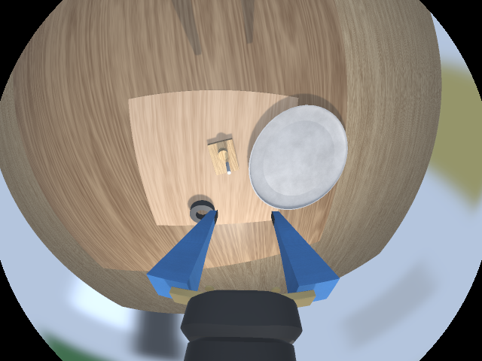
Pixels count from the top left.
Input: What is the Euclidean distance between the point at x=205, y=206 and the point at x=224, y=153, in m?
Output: 0.14 m.
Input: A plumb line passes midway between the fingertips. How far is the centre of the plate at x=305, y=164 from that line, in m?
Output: 0.17 m.
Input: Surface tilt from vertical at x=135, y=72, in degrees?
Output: 90°.
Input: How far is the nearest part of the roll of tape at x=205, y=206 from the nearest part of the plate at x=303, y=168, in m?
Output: 0.11 m.
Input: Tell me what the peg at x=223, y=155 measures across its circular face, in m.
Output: 0.02 m.
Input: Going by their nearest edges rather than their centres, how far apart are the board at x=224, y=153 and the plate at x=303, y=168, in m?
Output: 0.02 m.
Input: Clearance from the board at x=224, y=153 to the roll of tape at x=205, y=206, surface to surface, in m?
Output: 0.08 m.
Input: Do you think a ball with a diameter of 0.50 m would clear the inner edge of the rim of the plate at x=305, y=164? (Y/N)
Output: N.
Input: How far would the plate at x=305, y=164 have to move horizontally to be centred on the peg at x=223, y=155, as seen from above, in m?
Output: 0.19 m.
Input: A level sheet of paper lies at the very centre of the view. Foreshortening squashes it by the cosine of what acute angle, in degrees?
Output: 32°.
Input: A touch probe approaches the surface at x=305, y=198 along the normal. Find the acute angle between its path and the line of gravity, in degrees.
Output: 19°.
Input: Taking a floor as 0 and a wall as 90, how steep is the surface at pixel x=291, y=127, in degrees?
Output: 1°.
